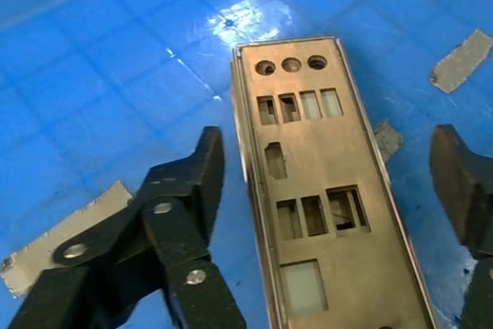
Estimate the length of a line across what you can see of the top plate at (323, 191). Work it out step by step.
True span ≈ 4.8 cm
Opposite edges: (253, 208), (389, 184)
Span in the image = √((389 − 253)² + (208 − 184)²) = 138 px
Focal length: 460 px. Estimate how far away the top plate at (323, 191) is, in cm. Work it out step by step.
Depth = focal length × true span / span in the image = 460 × 4.8 / 138 = 16.0 cm
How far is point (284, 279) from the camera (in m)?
0.14
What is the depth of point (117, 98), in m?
0.19
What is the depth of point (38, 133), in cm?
17.5
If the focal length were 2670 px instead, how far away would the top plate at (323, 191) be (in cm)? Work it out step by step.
Depth = focal length × true span / span in the image = 2670 × 4.8 / 138 = 92.9 cm
